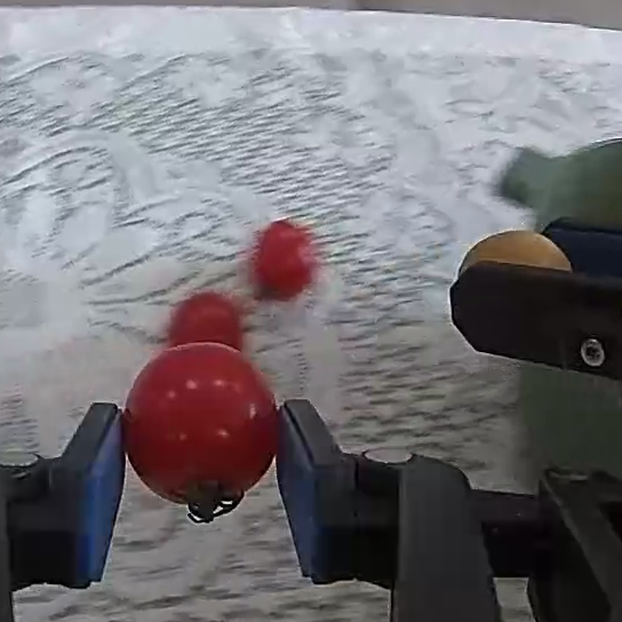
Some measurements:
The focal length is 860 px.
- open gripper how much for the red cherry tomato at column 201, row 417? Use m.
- 0.028 metres.
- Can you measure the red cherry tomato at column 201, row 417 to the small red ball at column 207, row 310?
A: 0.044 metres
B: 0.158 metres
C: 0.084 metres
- B
